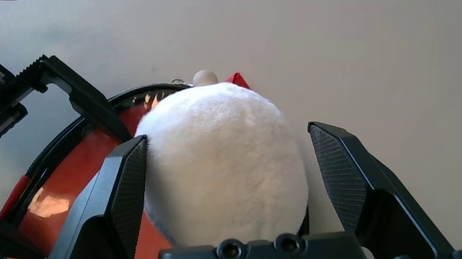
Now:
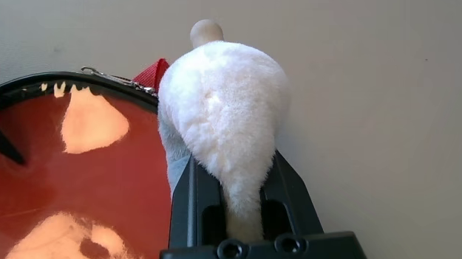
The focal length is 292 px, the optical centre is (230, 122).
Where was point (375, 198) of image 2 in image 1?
[453, 209]
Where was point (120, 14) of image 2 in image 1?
[210, 42]
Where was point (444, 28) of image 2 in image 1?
out of view
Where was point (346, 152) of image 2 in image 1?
[419, 162]
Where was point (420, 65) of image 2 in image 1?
out of view
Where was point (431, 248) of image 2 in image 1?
out of view
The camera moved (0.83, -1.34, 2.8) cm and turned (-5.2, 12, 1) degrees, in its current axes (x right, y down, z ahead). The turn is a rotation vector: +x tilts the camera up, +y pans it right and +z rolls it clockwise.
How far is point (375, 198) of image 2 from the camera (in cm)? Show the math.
Match in image 1: (453, 209)
Lens distortion: small
Without the rotation = (453, 209) rotated by (5.2, -12, -1) degrees = (366, 169)
Disparity in y = 169 - 198 = -29 px
Pixels from centre = 169 - 122 = 47 px
Depth = (focal length * move down - pixels from centre * move ahead) / disparity = (292 * (-1.34) - 47 * 2.8) / (-29) = (-391.28 - 131.6) / (-29) = -522.88 / (-29) = 18.0 cm
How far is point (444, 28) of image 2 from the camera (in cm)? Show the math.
Match in image 1: out of view, so can't triangulate
Depth by eye ≈ 23.4 cm
